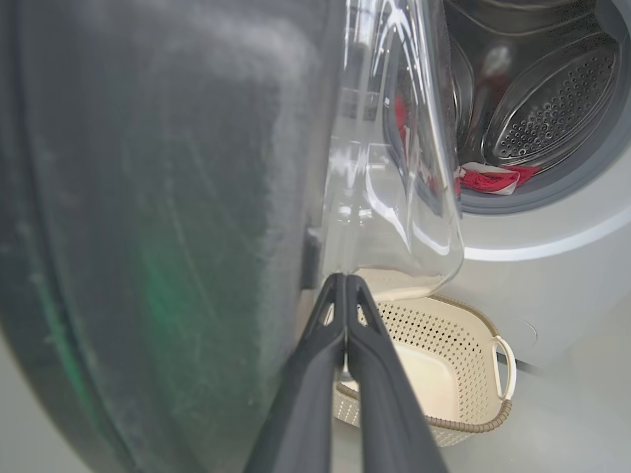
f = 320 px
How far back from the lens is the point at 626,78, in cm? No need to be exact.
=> 28
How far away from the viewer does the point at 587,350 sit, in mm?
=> 619
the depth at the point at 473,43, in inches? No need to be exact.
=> 23
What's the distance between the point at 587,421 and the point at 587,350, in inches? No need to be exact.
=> 7
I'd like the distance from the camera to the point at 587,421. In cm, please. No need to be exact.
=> 50
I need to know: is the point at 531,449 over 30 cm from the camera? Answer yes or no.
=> yes
